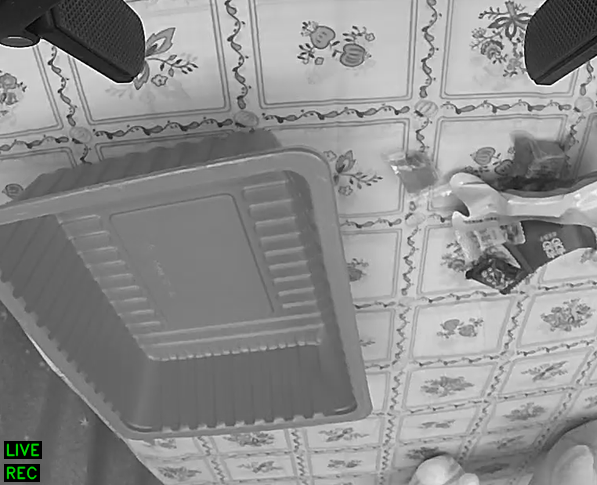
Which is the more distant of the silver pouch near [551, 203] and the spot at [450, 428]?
My answer is the spot at [450, 428].

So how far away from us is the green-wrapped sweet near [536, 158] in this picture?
Somewhere near 13.2 in.

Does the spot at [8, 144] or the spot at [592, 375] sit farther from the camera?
The spot at [592, 375] is more distant.

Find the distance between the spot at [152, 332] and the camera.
I'd say 18.5 in.

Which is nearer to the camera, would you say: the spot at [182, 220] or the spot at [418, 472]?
The spot at [182, 220] is nearer the lens.

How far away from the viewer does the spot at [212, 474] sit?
It's roughly 26.9 in from the lens.

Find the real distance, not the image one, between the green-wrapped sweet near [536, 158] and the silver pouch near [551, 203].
roughly 1.2 in

